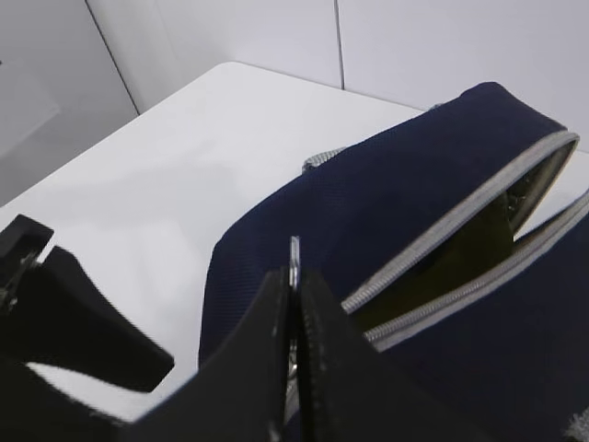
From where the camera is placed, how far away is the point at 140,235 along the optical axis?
517mm

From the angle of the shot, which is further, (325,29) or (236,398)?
(325,29)

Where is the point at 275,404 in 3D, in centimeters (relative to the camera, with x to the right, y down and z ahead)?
(-0.3, 2.8, 6.4)

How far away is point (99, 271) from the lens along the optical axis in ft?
1.60

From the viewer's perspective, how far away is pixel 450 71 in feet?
1.82

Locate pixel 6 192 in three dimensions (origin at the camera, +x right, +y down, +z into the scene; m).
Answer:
(-0.582, -0.023, 0.915)

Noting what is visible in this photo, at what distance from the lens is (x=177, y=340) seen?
0.41 m

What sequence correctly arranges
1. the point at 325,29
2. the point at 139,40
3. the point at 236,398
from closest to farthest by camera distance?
the point at 236,398
the point at 325,29
the point at 139,40

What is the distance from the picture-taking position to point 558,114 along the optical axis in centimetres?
50.6

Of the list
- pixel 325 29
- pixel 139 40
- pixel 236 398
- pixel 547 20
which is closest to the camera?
pixel 236 398

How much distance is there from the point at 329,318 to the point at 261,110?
0.60m

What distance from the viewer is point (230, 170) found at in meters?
0.58

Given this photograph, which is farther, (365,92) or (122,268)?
(365,92)

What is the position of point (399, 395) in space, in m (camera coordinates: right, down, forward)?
(0.015, 0.028, 0.066)

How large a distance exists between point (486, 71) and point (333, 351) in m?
0.53

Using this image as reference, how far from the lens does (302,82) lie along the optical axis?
0.71 meters

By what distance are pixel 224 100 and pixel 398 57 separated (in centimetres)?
27.2

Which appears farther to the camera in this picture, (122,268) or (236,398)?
(122,268)

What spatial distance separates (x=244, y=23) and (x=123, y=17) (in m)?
0.34

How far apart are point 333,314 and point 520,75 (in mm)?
505

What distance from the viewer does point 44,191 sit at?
0.60 metres

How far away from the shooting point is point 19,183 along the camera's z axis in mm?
929

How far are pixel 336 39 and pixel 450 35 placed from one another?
0.17 meters
